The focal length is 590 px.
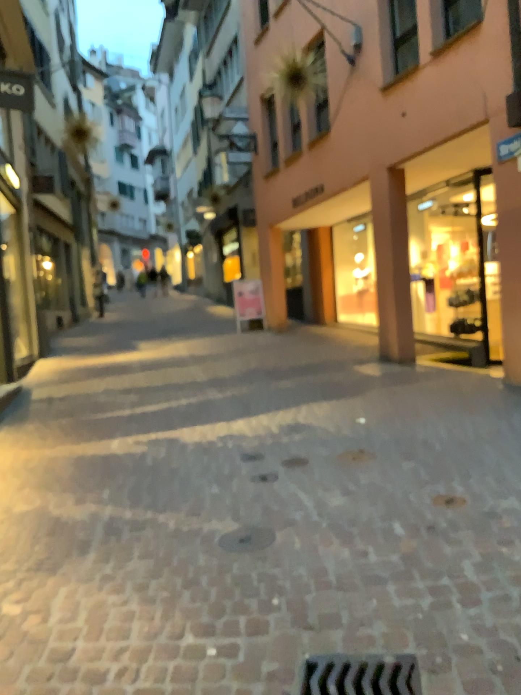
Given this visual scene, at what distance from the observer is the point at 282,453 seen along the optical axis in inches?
165

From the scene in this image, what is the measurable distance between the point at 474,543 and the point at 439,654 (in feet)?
2.73

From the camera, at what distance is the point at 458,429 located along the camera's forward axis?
4387mm

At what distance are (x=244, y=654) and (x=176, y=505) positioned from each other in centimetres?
140

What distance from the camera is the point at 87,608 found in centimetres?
234

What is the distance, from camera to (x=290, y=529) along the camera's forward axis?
117 inches

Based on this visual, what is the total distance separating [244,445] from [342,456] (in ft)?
2.56

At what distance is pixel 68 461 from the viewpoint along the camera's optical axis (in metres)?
4.27

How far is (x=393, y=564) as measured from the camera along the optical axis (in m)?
2.56

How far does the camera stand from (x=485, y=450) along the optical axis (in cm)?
391

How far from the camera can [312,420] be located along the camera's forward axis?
4926 mm

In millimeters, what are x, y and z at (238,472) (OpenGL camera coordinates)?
(-135, -870, -3852)

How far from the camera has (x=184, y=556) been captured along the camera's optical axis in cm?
273

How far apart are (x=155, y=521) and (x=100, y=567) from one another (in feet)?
1.67

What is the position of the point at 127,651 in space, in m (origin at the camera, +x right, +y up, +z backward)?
(-0.47, -1.10, -2.07)

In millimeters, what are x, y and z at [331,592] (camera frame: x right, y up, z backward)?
(291, -1021, -2377)
